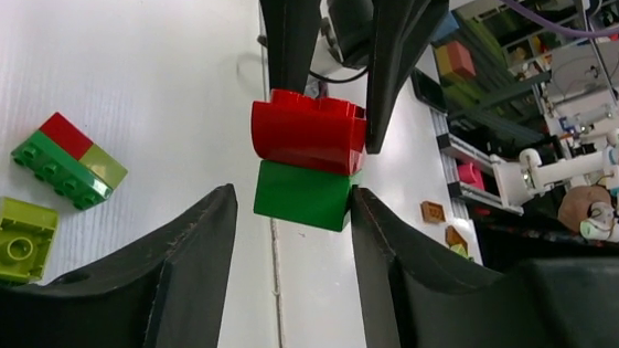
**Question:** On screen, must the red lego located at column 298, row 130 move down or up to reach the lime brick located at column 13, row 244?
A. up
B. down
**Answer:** B

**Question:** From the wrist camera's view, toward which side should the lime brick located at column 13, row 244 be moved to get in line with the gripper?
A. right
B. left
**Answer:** A

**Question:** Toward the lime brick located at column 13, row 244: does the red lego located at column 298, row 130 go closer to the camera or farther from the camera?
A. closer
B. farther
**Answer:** B

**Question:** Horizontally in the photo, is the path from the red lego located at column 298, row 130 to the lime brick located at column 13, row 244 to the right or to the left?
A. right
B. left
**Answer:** B

